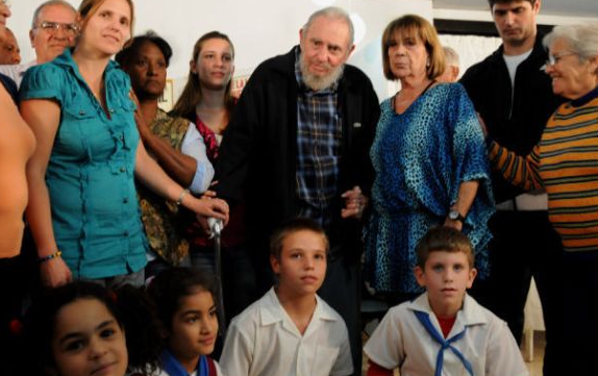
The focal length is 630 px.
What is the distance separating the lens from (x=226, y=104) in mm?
2614

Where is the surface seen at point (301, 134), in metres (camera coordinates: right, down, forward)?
(0.01, -0.19, 2.23)

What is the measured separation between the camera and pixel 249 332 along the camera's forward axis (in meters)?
1.95

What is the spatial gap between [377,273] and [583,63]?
93 cm

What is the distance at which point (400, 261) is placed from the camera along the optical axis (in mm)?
2150

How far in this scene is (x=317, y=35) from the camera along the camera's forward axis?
7.25 feet

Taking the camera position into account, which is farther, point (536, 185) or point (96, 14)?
point (536, 185)

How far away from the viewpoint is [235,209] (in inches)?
90.1

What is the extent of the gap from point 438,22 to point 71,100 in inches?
214

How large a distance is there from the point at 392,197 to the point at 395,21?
62 centimetres

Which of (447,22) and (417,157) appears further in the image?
(447,22)

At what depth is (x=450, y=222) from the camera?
2.10 meters

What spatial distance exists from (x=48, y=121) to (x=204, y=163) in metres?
0.75

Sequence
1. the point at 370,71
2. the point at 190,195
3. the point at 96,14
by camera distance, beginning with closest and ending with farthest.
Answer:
the point at 96,14, the point at 190,195, the point at 370,71

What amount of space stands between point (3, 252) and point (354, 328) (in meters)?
1.26

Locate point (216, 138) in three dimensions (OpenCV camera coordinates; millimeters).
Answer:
(-323, -195, 2455)

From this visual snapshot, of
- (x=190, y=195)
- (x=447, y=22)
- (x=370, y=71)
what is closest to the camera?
(x=190, y=195)

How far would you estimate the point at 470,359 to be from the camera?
1.90m

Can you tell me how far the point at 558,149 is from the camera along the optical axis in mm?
2058

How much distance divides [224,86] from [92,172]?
1.06 m

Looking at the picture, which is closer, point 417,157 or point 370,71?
point 417,157

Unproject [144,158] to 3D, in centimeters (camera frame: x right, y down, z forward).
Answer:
(-49, -9, 198)

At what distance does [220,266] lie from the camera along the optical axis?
220cm
